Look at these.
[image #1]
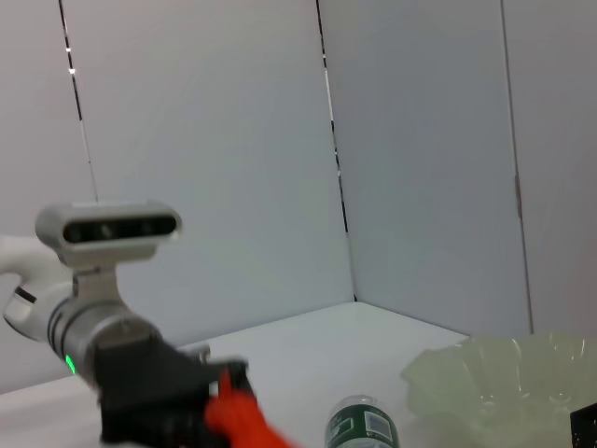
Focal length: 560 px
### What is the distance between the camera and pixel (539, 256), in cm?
63.0

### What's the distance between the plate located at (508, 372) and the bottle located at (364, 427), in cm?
20.5

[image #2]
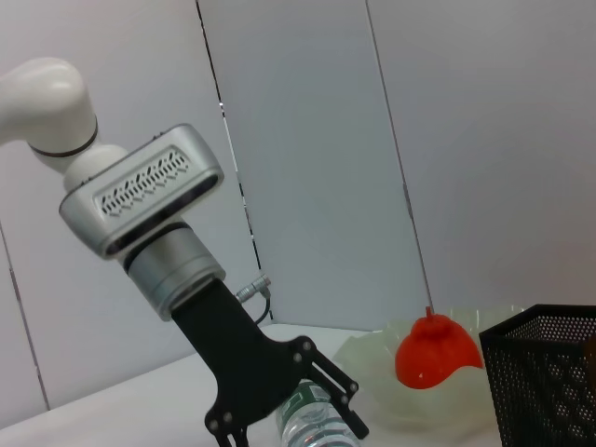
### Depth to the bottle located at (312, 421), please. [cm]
44.3

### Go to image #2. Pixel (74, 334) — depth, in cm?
87.9

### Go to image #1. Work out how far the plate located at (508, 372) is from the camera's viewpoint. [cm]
55.6

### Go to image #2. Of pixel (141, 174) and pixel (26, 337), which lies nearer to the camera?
pixel (141, 174)

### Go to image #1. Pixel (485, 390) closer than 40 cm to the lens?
no

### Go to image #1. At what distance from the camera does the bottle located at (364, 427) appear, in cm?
42.1

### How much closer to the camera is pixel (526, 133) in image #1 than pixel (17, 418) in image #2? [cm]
21.1

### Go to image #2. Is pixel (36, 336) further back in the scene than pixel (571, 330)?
yes

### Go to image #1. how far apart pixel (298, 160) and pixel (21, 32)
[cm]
44.9

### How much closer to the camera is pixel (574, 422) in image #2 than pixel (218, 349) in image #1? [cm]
50.8

